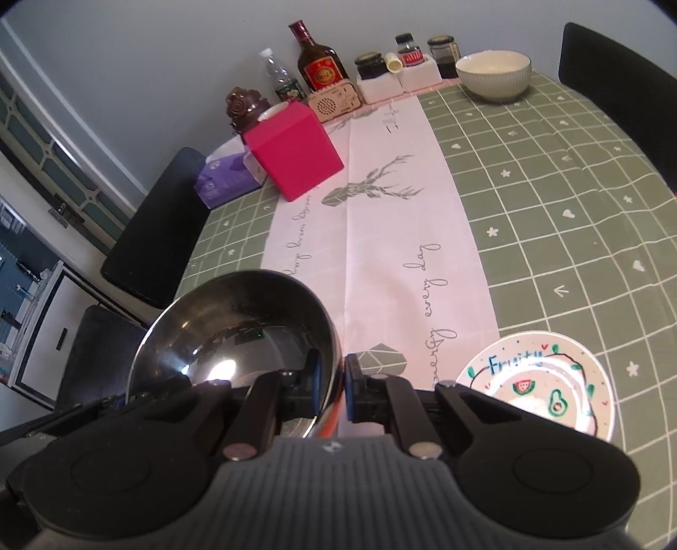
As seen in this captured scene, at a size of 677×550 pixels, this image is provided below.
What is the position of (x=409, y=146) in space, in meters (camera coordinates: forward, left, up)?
(0.479, -0.127, 0.229)

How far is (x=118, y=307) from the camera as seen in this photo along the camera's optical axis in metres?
1.637

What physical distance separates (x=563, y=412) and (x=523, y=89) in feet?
1.731

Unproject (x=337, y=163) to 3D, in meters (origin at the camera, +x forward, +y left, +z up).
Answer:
(0.511, -0.008, 0.205)

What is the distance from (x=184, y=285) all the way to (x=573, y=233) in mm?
599

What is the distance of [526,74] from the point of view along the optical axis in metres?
0.378

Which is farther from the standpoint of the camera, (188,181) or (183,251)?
(188,181)

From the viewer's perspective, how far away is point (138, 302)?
5.646 feet

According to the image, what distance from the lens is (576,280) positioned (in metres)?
0.243

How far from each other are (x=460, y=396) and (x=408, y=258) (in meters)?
0.282

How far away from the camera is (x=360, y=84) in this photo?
61.1 cm

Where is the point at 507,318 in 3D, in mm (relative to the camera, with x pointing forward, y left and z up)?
(262, -162, -31)

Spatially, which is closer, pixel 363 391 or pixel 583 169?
pixel 363 391

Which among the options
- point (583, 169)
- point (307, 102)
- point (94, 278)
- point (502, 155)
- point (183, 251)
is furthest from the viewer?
point (94, 278)

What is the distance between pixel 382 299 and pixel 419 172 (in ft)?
0.707

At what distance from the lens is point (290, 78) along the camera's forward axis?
64.9 centimetres

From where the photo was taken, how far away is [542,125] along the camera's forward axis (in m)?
0.374

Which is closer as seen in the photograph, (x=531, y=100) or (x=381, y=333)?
(x=381, y=333)

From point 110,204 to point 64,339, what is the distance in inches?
31.36

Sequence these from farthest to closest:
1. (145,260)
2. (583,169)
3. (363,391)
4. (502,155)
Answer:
(145,260), (502,155), (583,169), (363,391)

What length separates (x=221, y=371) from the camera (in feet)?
0.586

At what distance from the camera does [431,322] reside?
296 millimetres

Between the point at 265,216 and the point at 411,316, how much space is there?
34.2cm
